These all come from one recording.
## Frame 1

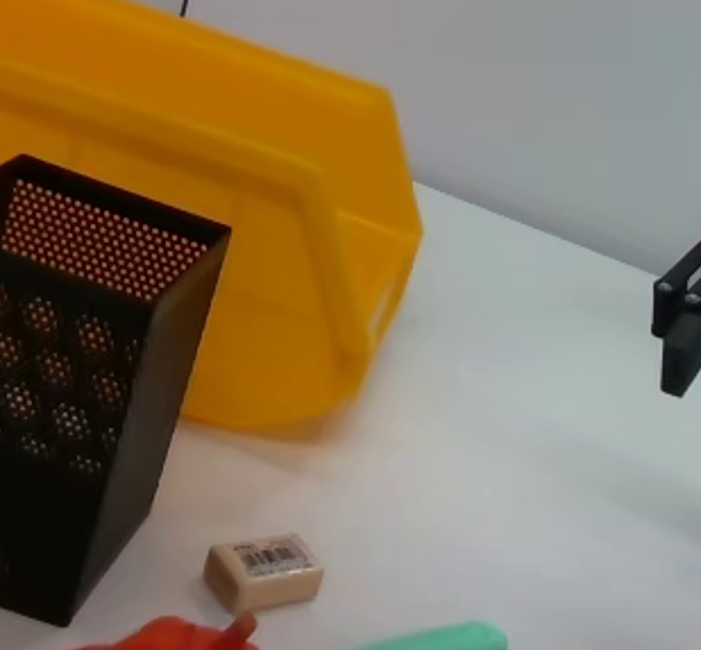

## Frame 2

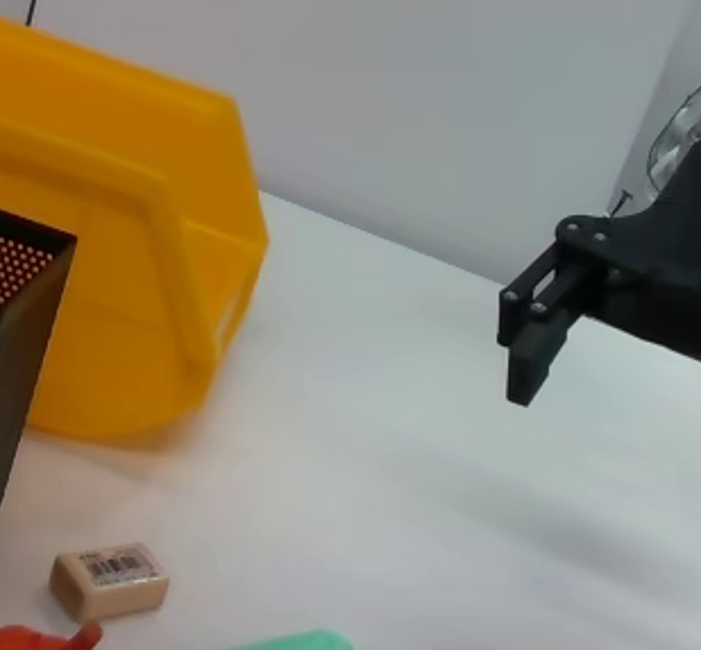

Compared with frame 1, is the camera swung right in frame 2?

yes

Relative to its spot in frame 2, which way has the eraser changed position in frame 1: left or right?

right

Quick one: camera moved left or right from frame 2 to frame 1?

left

